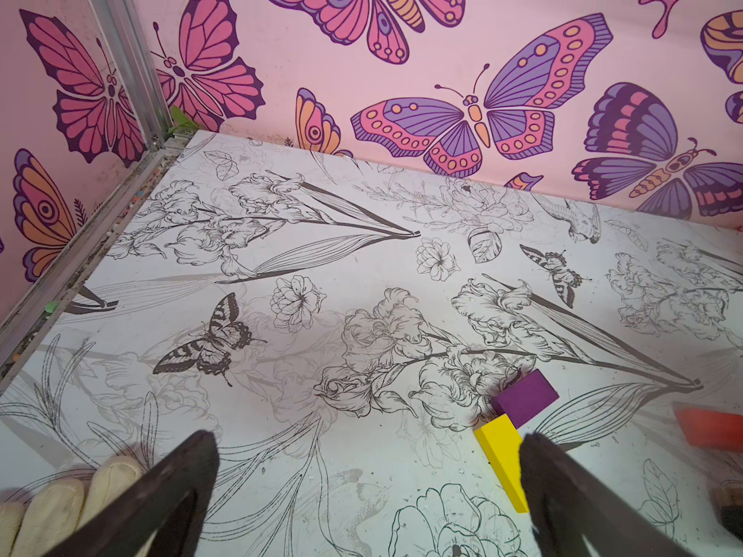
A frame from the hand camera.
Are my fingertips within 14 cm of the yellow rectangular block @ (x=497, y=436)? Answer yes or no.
no
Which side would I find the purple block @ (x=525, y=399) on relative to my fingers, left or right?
right
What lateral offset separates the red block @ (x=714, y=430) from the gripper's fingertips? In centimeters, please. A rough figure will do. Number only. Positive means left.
-33
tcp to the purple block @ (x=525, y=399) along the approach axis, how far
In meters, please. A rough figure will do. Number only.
0.14
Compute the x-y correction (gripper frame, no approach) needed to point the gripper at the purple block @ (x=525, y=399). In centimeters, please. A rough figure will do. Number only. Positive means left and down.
[-14, 14]
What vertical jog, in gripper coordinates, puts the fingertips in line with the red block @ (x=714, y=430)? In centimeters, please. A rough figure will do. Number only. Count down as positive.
17
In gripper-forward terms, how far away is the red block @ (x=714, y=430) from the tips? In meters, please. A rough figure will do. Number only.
0.14
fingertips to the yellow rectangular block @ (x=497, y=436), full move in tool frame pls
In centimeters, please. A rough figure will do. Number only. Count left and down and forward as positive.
[-11, 14, 11]
